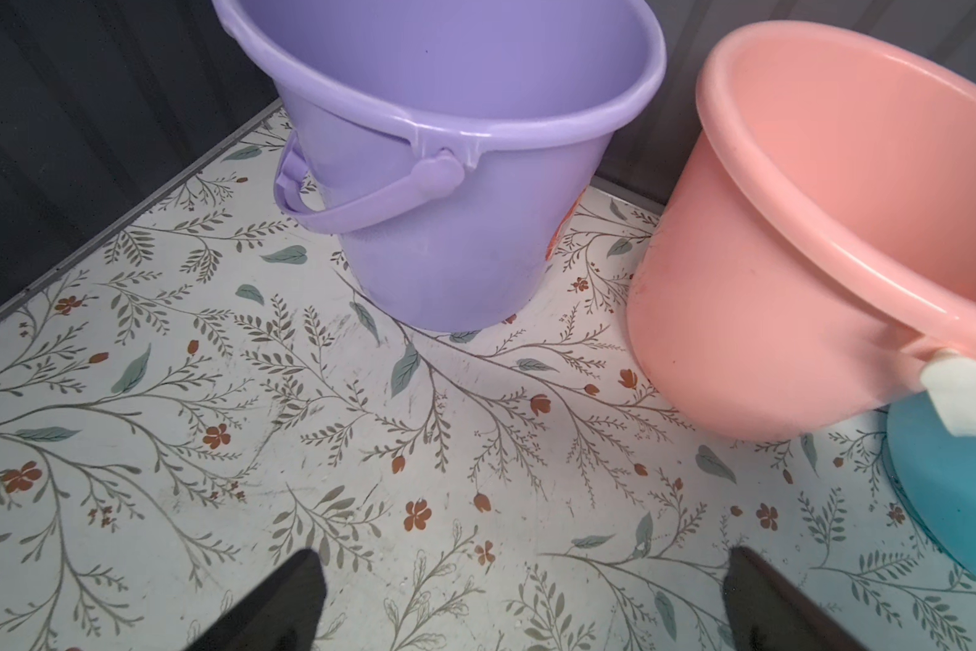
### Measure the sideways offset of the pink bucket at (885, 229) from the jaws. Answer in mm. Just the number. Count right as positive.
246

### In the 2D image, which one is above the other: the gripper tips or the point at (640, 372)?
the point at (640, 372)

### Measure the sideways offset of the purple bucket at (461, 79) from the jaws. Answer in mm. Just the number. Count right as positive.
-44

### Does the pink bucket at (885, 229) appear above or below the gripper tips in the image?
above

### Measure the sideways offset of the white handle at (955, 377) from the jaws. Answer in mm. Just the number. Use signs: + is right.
153

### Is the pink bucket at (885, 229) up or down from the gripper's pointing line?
up

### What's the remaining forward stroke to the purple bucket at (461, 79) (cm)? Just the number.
29.0

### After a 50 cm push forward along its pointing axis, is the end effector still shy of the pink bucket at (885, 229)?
no

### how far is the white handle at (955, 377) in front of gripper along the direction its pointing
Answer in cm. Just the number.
6.1

